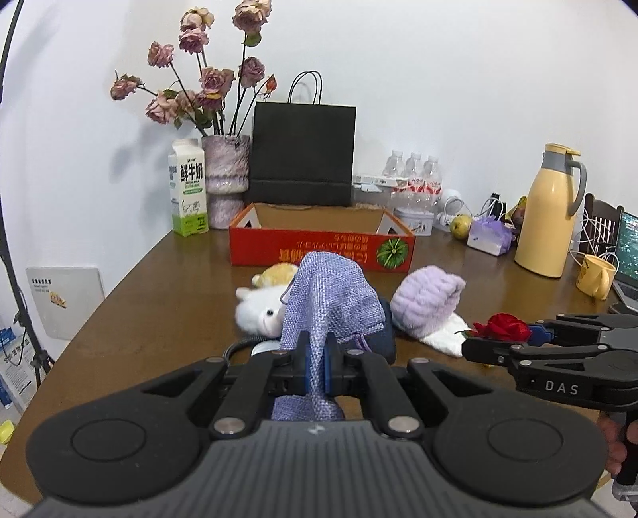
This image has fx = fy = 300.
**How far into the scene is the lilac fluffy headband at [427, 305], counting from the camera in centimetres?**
Approximately 31.6 cm

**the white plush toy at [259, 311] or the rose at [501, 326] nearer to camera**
The rose

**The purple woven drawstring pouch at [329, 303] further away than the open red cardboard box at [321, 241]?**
No

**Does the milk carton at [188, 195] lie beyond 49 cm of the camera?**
Yes

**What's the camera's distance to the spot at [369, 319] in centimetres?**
Approximately 17.7 cm

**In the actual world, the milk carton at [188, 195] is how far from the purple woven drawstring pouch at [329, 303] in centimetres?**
Approximately 60.3 cm

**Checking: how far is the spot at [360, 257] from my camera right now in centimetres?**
Approximately 51.5 cm

